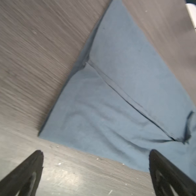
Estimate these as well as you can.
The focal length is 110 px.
For alignment with the blue shirt @ column 121, row 102, the direction of travel is right.
Only counting the approach direction, the blue shirt @ column 121, row 102 is forward of the fingertip plane by 13 cm.
